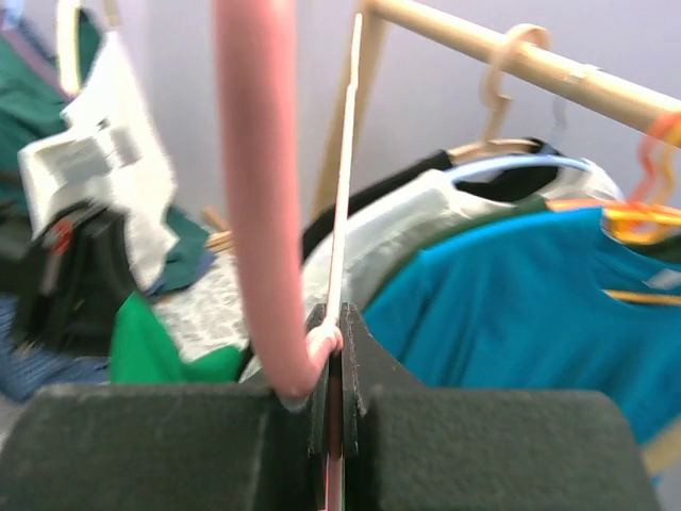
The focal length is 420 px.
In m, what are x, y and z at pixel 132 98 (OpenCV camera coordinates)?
(-0.298, -0.232, 0.593)

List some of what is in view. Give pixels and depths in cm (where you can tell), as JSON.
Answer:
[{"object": "pink wire", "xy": [261, 203]}, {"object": "green shirt", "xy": [150, 345], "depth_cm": 29.5}]

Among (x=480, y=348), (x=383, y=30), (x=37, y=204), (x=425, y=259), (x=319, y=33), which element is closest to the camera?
(x=37, y=204)

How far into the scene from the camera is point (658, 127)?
29.7 cm

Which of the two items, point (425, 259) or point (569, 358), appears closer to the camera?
point (425, 259)

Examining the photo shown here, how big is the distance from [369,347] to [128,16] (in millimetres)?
1022

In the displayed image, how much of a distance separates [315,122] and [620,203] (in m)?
0.568

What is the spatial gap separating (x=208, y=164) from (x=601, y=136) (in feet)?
2.492

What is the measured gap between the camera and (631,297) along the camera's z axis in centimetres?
39.3

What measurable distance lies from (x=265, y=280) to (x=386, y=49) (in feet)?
2.320

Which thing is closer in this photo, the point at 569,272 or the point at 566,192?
the point at 569,272

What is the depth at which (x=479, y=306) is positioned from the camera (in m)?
0.359

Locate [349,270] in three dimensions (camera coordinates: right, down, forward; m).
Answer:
(0.008, 0.009, 0.366)

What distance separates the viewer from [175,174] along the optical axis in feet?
3.302

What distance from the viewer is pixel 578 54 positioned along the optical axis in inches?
21.49

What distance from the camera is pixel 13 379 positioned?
47.8 centimetres

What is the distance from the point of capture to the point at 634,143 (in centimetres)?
54.3

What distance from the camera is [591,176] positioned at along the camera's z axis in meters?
0.415
